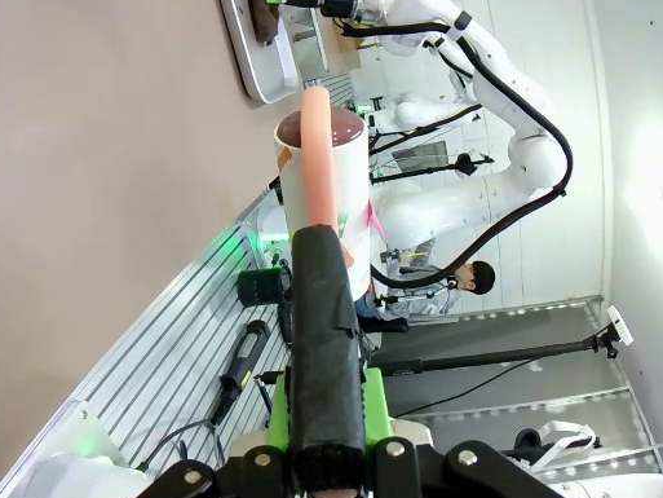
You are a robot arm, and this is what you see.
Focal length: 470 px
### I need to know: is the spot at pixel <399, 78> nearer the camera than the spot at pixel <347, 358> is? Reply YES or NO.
NO

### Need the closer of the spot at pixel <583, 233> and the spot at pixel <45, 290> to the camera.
the spot at pixel <45, 290>

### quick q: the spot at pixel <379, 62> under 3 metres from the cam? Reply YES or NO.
NO

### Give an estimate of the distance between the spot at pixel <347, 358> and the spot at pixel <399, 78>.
3.81 metres

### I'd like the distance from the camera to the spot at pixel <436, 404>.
3.58 metres

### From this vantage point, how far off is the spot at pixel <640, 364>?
3.10 metres

